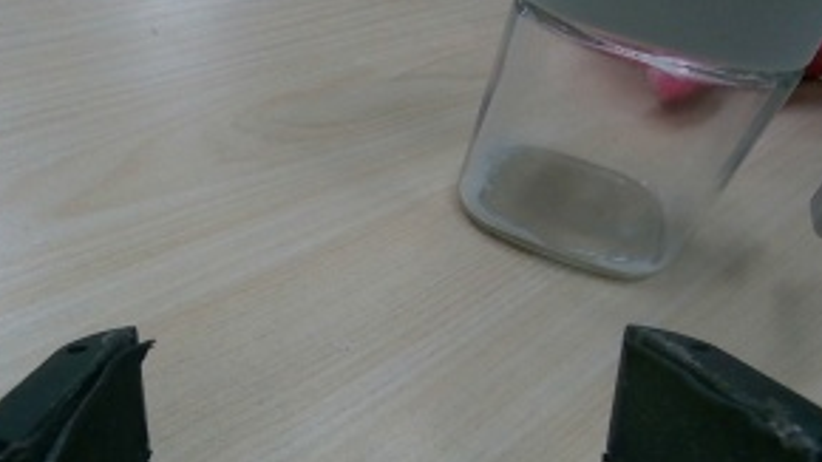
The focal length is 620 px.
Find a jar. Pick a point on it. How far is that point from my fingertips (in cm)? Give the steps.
Where the fingertips would meet: at (384, 356), depth ≈ 11.4 cm
Jar: at (616, 131), depth ≈ 17.6 cm
Forward = object depth − fingertip depth = 17.6 − 11.4 = 6.2 cm
Right of the fingertips ≈ 7.2 cm
Down from the fingertips ≈ -6.0 cm
Total distance = √(forward² + right² + down²) = √(6.2² + 7.2² + (-6.0)²) = 11.2 cm
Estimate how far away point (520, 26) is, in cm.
16.5
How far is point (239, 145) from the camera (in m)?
0.24
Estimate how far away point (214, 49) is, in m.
0.30
